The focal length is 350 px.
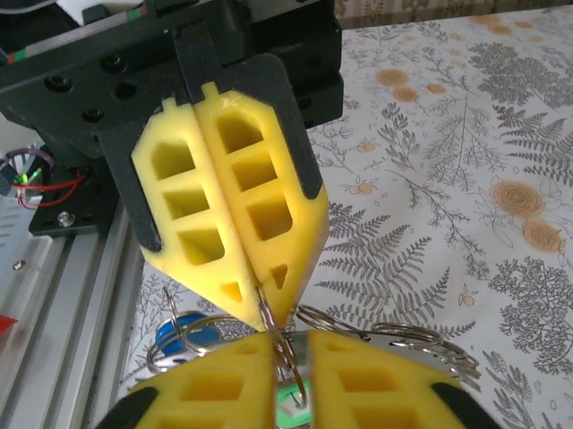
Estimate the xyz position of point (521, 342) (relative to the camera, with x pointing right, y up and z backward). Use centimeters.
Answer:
(15.2, -8.4, -22.6)

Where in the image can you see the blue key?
(190, 335)

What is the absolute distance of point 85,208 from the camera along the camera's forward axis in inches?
12.37

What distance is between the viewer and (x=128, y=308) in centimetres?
26.6

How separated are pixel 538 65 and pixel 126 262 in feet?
1.70

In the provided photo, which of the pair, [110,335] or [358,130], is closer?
[110,335]

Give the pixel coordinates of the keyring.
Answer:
[269, 315]

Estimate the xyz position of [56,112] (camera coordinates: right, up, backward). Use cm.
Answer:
(-6.7, 3.0, -10.0)

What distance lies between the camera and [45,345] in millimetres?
248

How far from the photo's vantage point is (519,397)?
20.7 centimetres

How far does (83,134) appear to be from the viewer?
11.0cm

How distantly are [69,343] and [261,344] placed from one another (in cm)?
23.4

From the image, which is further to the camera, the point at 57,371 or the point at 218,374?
the point at 57,371

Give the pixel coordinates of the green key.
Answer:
(288, 404)

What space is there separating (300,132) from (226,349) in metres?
0.06

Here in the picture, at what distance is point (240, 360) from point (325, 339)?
21 mm

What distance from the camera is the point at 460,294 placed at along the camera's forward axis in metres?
0.25

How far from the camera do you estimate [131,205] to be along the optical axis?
0.09 metres

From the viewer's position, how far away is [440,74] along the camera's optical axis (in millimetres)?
431
